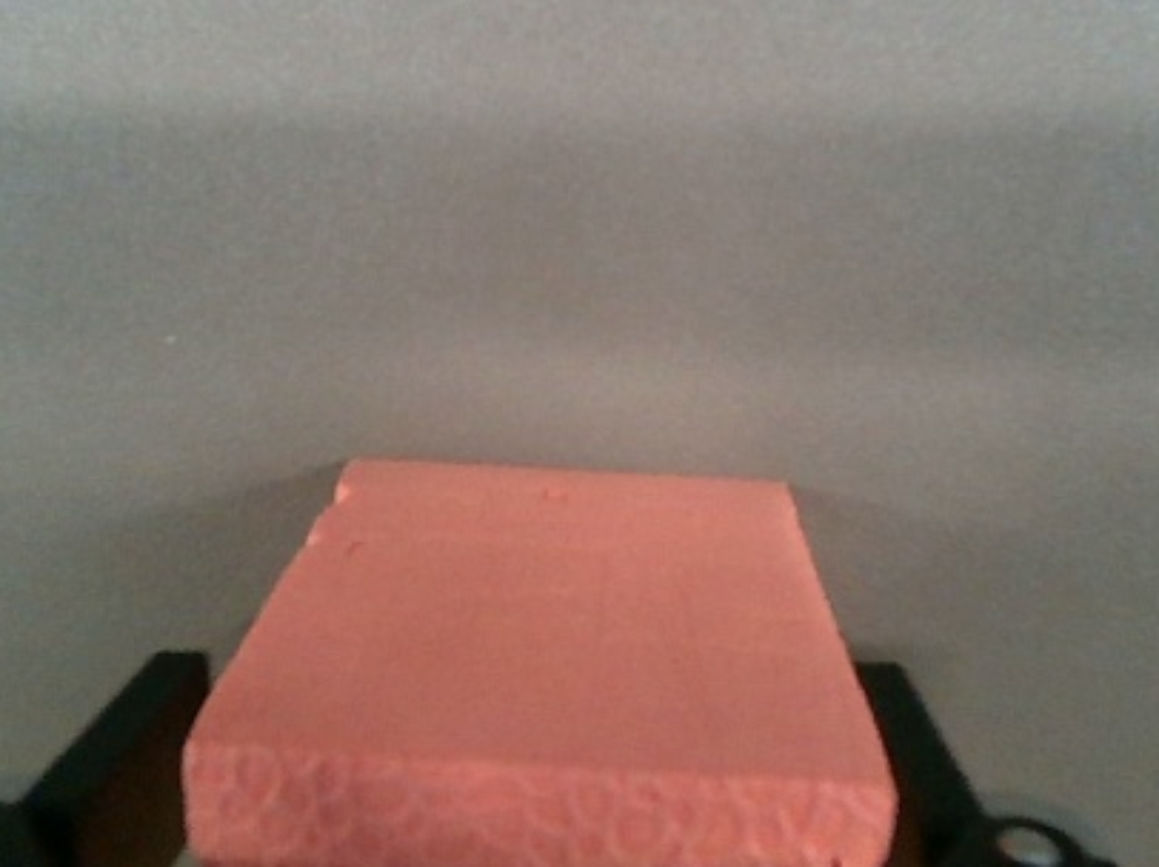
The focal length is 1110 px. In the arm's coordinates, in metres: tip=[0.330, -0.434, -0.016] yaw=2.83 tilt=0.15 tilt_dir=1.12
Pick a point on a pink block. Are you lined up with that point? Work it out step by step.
Pink block: at (538, 720)
Where the gripper would land: (530, 720)
Error right in the image ≈ 0.007 m
Error up in the image ≈ 0.041 m
Image right, in the arm's axes = (cos(yaw), sin(yaw)) = (cos(2.83), sin(2.83)) = (-0.952, 0.307)
Image up, in the arm's axes = (-sin(yaw), cos(yaw)) = (-0.307, -0.952)
Move = error right × image right + error up × image up = 0.007 × (-0.952, 0.307) + 0.041 × (-0.307, -0.952) = (-0.019, -0.037) m
Target = tip + move = (0.330, -0.434) + (-0.019, -0.037) = (0.311, -0.471) m
Distance to move = √((-0.019)² + (-0.037)²) = 0.042 m
Lined up (within 0.02 m)? 0.042 ≥ 0.02, so no
